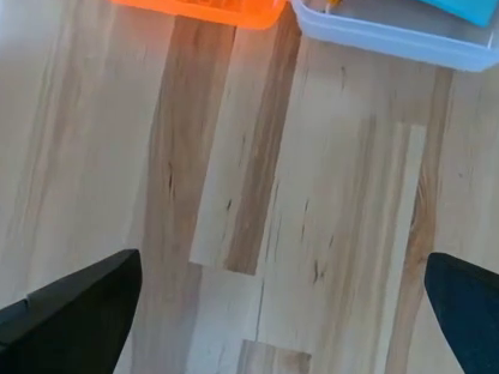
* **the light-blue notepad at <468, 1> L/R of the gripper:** right
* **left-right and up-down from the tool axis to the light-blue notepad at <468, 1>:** 116 mm to the right and 91 mm up
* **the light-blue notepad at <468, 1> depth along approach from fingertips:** 162 mm
